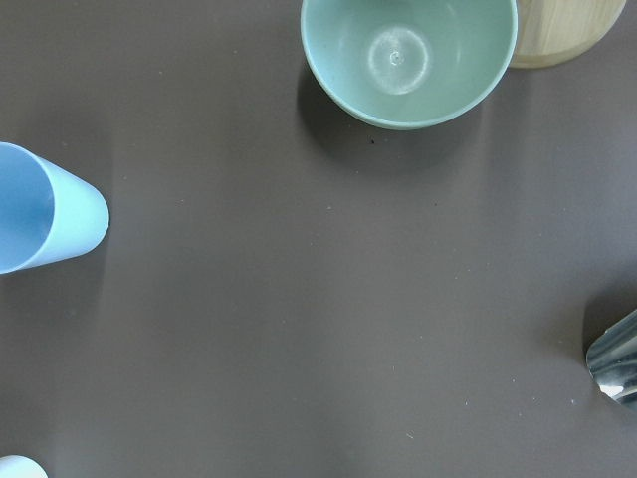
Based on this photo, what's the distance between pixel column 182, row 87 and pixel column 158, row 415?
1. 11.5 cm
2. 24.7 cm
2
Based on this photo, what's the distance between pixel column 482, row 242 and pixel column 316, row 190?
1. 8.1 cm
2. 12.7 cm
2
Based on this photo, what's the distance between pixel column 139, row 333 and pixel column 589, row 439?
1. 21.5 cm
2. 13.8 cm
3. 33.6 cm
3
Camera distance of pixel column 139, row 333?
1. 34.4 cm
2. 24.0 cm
1
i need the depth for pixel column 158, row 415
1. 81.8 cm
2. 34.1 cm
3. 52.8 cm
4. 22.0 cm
2
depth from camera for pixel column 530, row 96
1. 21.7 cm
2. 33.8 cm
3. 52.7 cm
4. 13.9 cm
2
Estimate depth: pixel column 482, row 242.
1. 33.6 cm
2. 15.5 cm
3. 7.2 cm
1
